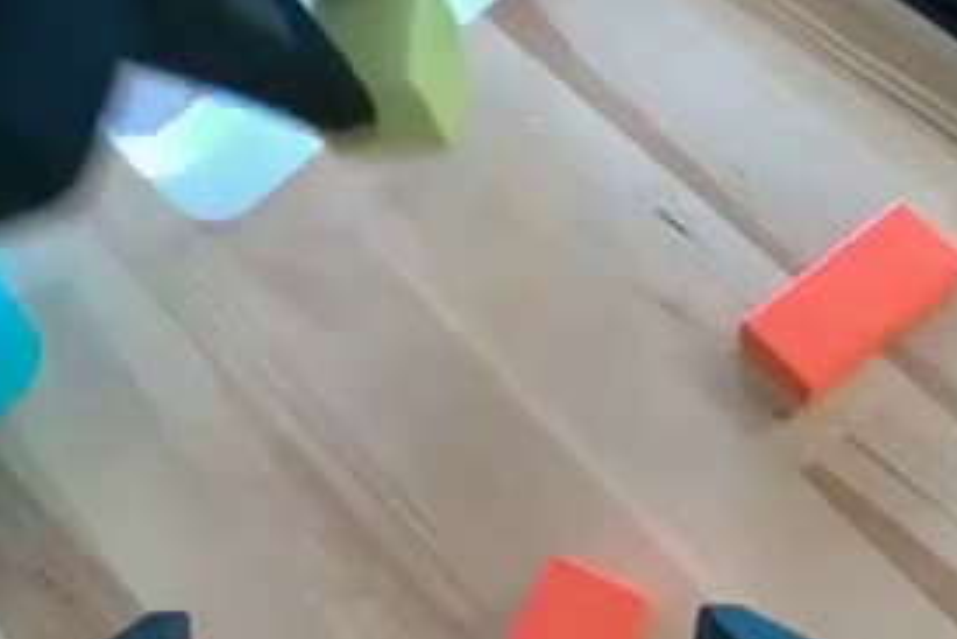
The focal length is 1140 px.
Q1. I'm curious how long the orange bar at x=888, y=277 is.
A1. Best guess, 6.5 cm.

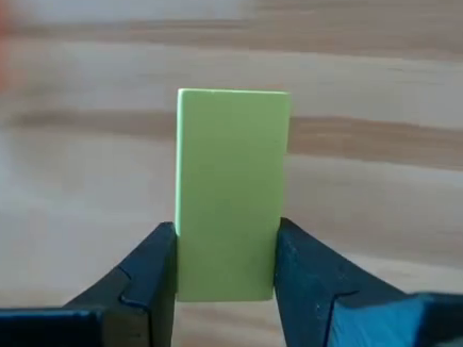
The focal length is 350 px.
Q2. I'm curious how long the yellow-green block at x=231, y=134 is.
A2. Best guess, 5.8 cm.

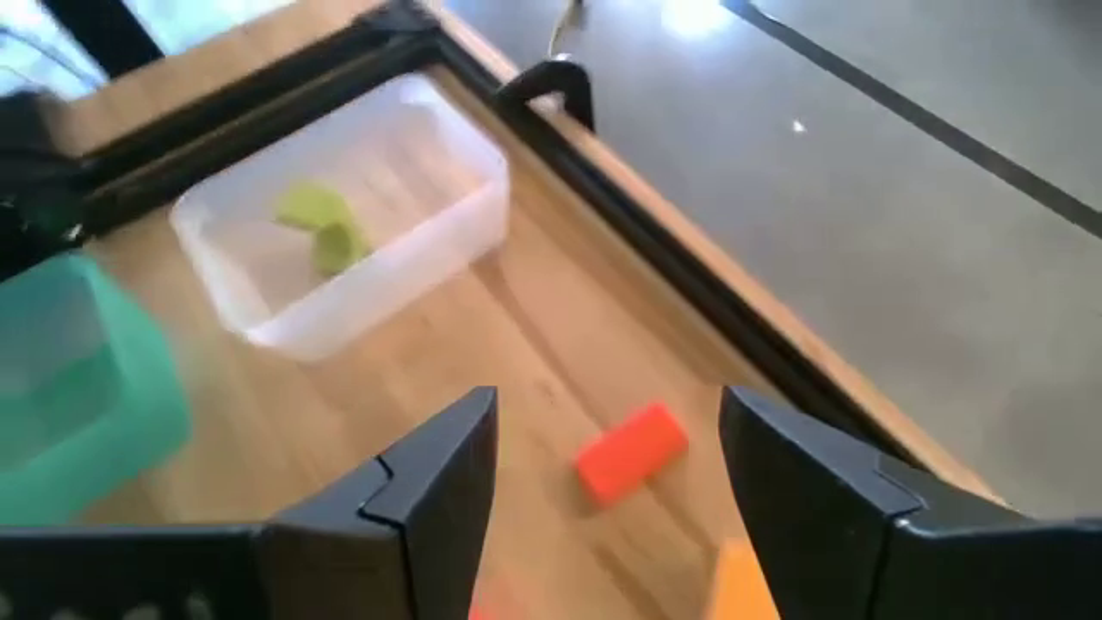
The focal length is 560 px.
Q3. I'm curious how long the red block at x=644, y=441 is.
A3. Best guess, 6.1 cm.

